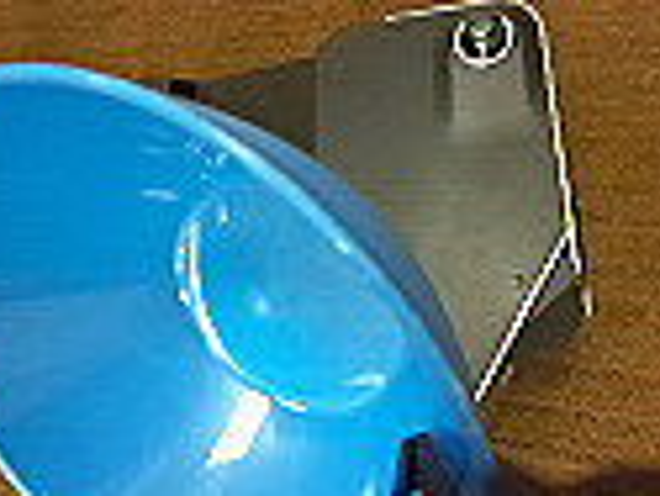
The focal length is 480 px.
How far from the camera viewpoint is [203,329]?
0.199 metres

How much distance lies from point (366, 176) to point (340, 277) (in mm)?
309

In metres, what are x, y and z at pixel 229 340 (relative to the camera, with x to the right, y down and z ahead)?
(-0.040, 0.038, 0.198)

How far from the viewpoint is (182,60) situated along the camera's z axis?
0.803 meters

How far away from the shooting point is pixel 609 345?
17.21 inches

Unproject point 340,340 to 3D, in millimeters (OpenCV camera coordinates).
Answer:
(4, 34, 174)

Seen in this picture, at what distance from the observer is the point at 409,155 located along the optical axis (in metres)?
0.452

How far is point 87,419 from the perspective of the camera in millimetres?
181

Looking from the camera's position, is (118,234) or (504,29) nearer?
(118,234)

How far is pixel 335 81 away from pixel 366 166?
0.105 metres

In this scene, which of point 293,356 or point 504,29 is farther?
point 504,29

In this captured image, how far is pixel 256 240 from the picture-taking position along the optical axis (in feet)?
0.575

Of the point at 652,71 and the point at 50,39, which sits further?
the point at 50,39

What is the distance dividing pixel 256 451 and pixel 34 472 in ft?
0.244

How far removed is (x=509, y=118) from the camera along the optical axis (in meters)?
0.426

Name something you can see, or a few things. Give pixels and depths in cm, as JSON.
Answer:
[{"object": "blue bowl", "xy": [176, 287], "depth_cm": 19.5}]

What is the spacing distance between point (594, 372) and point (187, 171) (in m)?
0.433

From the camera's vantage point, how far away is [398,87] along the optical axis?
1.547 ft
